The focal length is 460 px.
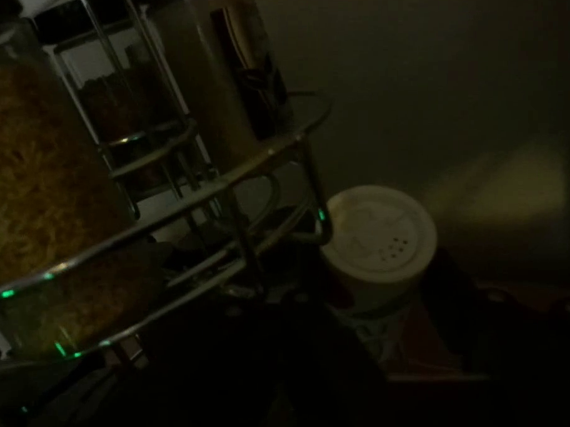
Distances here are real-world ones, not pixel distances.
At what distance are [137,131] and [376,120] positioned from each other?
0.174m

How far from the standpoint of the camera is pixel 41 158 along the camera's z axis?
0.111 m

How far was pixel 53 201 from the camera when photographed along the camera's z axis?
0.368 feet

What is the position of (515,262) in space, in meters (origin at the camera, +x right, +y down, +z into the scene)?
(0.155, 0.033, 0.307)

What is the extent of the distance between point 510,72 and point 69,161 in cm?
24.0

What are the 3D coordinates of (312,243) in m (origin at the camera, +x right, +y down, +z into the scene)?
(0.010, 0.011, 0.161)

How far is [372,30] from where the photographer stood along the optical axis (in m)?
0.292

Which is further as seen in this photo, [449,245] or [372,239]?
[449,245]

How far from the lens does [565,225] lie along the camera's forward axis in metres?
0.278

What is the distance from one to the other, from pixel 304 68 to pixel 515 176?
0.161 metres

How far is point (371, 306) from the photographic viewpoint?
6.23 inches

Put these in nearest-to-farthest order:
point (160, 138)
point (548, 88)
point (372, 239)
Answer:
point (372, 239) < point (160, 138) < point (548, 88)

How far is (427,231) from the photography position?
6.18 inches

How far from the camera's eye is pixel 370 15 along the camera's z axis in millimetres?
288

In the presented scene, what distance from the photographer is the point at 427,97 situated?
0.958 feet

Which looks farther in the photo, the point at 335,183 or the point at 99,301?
the point at 335,183

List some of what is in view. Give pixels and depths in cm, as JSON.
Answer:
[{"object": "white container", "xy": [379, 231], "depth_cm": 15.9}]

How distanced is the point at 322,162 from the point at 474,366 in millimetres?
266
